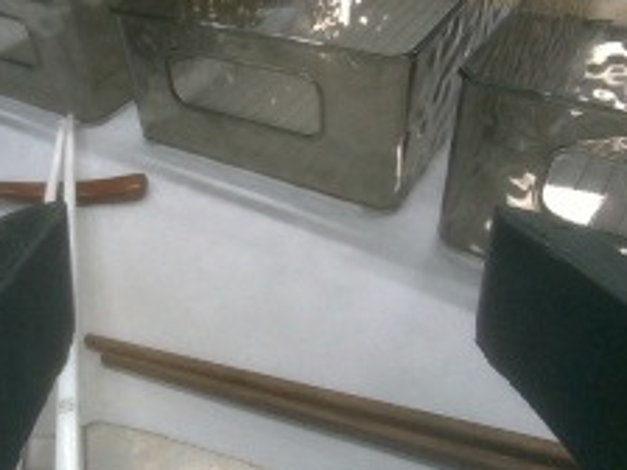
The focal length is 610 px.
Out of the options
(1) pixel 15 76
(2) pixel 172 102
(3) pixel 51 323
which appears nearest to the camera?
(3) pixel 51 323

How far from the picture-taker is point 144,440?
17.9 cm

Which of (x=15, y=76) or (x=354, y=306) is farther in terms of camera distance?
(x=15, y=76)

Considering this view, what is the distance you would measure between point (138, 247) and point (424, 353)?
0.421 ft

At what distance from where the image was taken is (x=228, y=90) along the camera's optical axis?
0.287m

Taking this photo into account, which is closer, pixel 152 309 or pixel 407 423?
pixel 407 423

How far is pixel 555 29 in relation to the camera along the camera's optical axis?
328 mm

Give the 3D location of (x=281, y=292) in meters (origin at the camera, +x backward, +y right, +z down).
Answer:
(-0.246, -0.014, 0.023)

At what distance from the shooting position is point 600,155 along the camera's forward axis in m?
0.201

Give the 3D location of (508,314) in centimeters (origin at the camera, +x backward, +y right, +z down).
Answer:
(-9.3, 2.7, 1.1)

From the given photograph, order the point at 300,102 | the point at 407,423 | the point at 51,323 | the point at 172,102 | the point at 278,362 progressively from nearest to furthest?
the point at 51,323
the point at 407,423
the point at 278,362
the point at 300,102
the point at 172,102

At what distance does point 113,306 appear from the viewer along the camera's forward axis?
0.785 ft

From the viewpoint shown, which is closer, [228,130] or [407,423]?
[407,423]

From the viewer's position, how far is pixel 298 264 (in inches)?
10.14

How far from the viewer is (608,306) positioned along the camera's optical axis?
72 mm

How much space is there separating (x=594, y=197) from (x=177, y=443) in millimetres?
166

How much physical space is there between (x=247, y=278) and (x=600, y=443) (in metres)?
0.184

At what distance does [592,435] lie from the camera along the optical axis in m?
0.079

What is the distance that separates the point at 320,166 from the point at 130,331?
11.0cm

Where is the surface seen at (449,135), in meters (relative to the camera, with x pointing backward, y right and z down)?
(-0.321, 0.067, -0.051)

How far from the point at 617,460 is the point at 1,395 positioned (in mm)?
71

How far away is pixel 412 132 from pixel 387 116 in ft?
0.064

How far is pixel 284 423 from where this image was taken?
203mm
